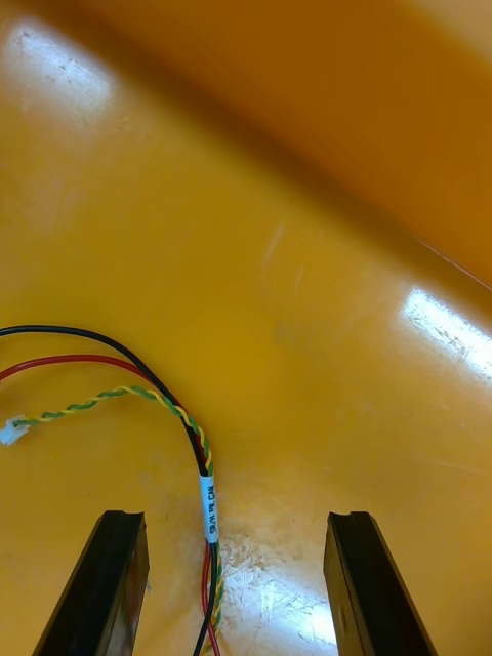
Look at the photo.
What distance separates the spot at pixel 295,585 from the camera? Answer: The depth is 14.1 cm.
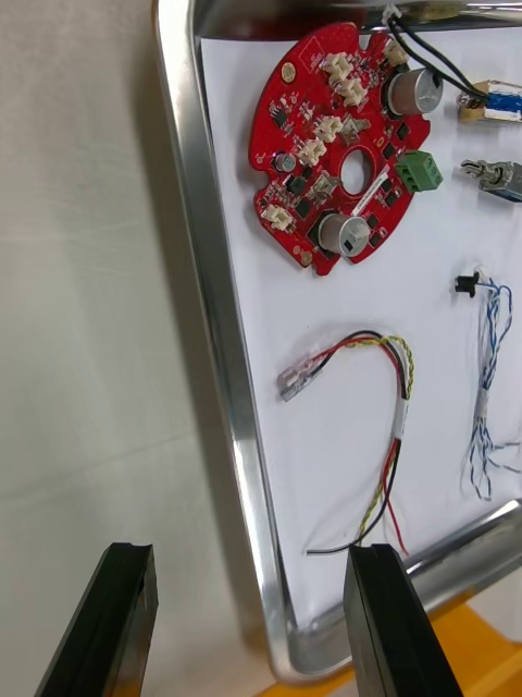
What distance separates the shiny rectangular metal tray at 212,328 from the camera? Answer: The depth is 15.8 cm.
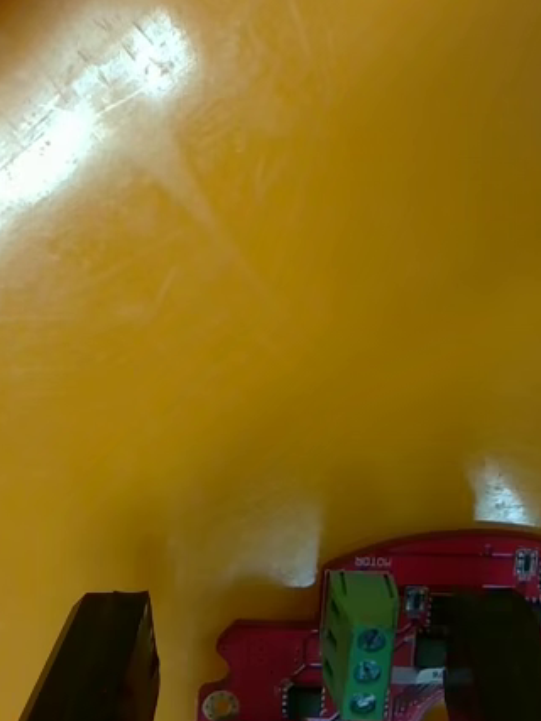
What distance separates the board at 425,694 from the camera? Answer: The depth is 11.3 cm.
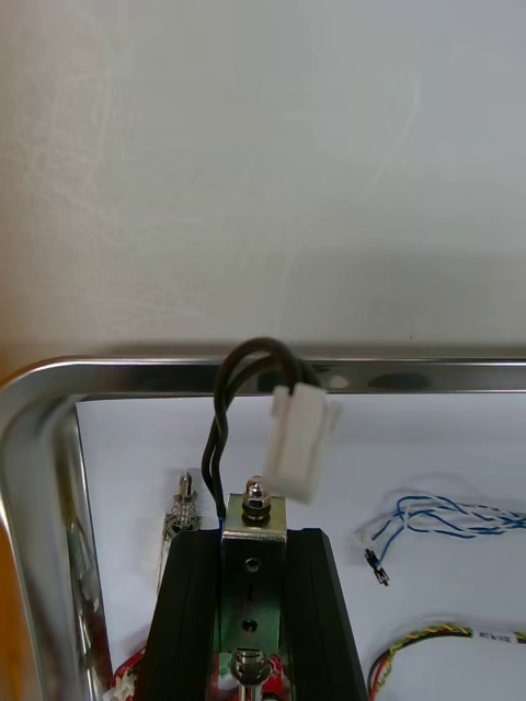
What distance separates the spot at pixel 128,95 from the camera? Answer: The depth is 13.2 cm.
